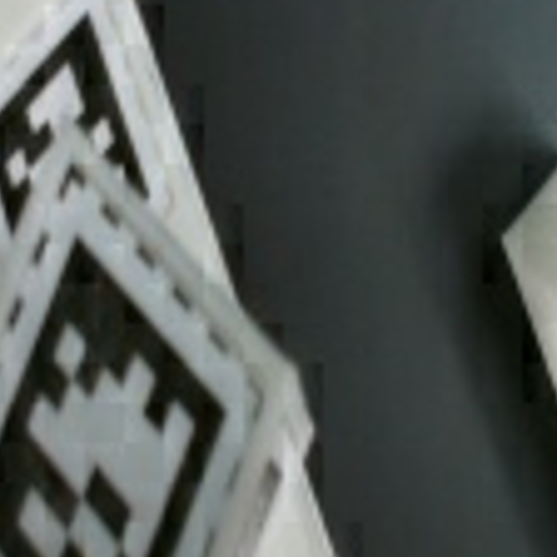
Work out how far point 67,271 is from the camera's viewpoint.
Close to 8.1 centimeters.
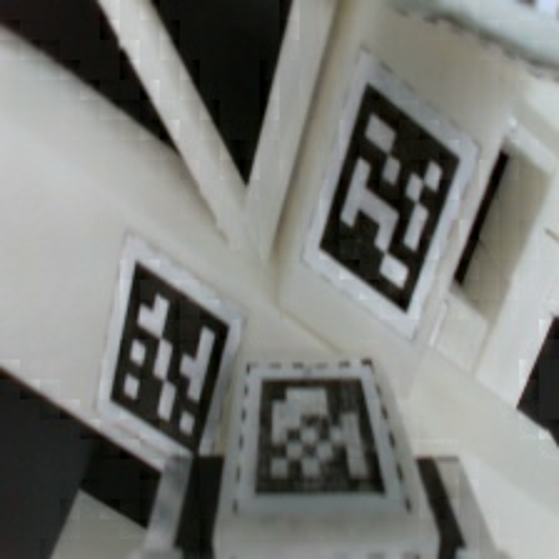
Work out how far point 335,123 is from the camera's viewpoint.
Close to 7.2 centimeters.
